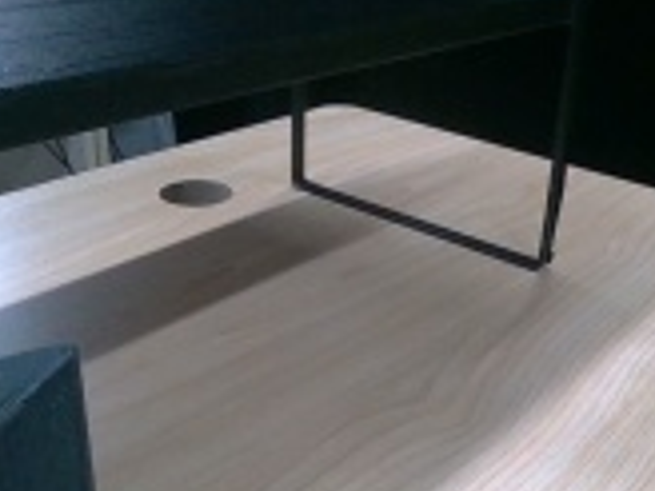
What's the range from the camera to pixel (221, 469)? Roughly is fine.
Approx. 41 cm
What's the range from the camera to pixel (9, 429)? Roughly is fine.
Approx. 8 cm
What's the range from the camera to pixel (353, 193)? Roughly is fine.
Approx. 76 cm
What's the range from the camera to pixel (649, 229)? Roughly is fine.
Approx. 72 cm
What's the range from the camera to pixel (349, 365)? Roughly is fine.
Approx. 50 cm
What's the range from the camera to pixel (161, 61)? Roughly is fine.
Approx. 31 cm
